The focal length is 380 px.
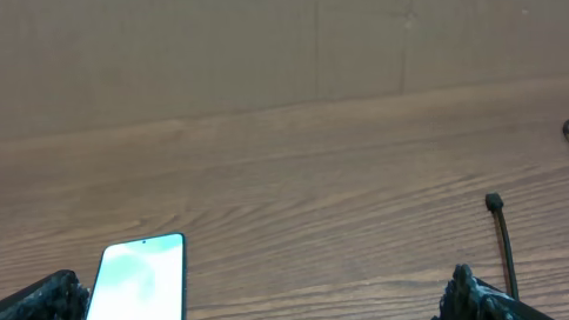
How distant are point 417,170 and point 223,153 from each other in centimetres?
24.3

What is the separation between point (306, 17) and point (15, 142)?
19.28 inches

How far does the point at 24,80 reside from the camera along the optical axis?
548mm

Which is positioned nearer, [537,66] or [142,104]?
[142,104]

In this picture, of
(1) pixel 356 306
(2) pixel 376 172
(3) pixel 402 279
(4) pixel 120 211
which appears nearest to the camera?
(1) pixel 356 306

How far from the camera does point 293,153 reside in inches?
19.60

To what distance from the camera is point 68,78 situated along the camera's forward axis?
55.7 centimetres

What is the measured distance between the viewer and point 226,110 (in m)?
0.62

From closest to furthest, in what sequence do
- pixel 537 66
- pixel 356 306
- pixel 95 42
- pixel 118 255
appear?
pixel 356 306 → pixel 118 255 → pixel 95 42 → pixel 537 66

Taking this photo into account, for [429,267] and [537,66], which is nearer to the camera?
[429,267]

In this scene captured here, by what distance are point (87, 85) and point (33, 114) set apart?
0.10 metres

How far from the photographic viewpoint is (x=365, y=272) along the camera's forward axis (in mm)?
322

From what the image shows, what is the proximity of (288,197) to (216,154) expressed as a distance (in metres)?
0.14

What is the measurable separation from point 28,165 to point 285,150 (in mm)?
356

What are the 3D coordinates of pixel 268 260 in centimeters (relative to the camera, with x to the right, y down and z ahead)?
(-1.4, 8.9, 33.8)

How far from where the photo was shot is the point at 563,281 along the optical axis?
0.30 metres

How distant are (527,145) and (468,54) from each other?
0.23m

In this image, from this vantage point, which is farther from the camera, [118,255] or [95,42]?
[95,42]

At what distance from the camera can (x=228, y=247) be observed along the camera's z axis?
0.35 m

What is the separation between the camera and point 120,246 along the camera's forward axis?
1.156 feet

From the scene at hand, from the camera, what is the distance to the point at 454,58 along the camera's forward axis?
0.65 m

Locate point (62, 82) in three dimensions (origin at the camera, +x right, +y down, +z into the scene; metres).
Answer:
(-0.335, -0.116, 0.559)

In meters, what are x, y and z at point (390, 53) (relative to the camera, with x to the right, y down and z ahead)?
(0.172, -0.173, 0.626)
